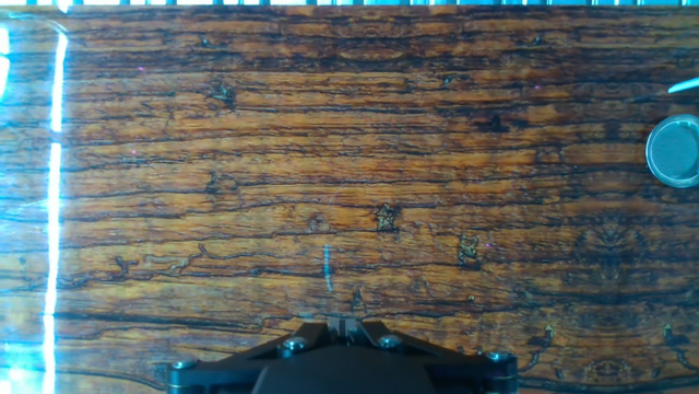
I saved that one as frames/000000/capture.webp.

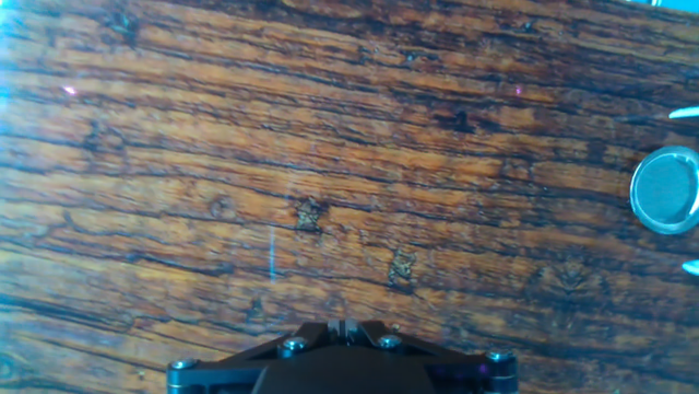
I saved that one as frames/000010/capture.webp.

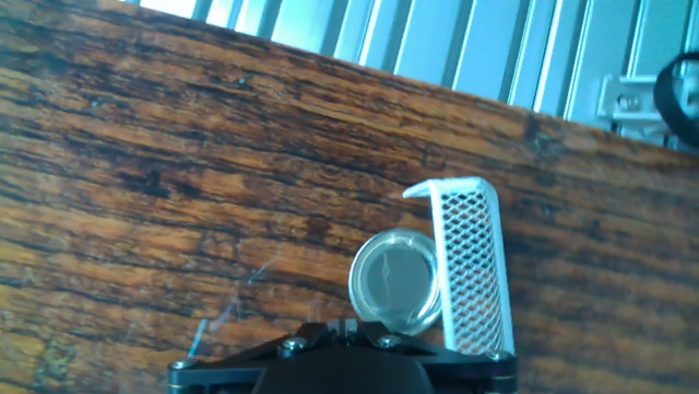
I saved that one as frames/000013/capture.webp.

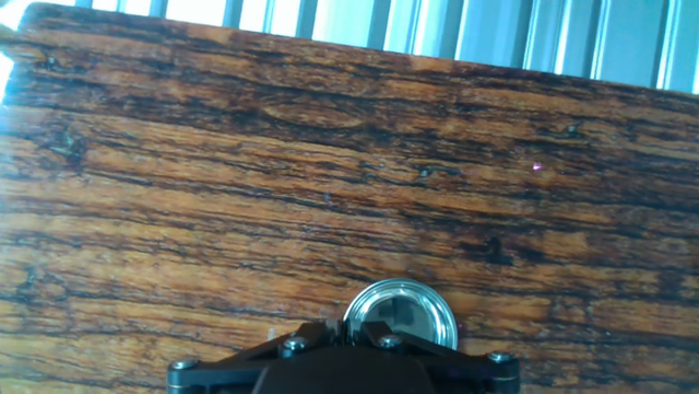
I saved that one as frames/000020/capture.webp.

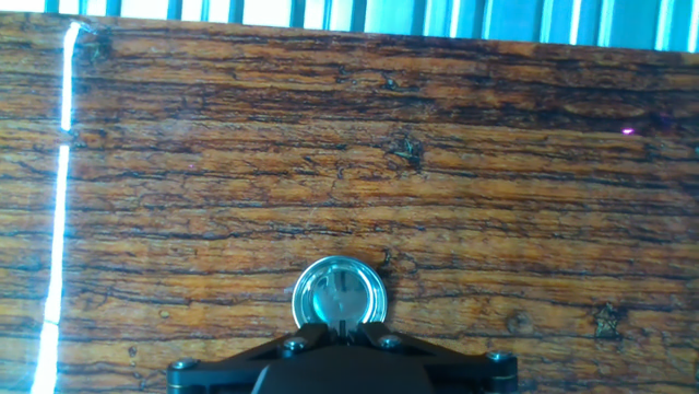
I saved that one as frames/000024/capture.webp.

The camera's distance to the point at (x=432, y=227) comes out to 13 inches.
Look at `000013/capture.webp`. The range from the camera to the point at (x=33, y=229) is 11 inches.
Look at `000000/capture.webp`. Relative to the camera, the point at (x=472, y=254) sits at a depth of 17 inches.
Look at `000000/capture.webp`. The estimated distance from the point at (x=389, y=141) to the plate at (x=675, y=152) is 10 inches.
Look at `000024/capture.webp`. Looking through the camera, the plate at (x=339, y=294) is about 13 inches away.
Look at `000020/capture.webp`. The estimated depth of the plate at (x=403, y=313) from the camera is 10 inches.
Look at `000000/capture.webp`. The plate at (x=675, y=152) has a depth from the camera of 17 inches.
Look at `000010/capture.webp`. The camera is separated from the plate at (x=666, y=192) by 14 inches.
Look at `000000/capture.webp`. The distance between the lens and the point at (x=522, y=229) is 17 inches.
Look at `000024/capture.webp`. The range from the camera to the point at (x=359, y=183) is 13 inches.
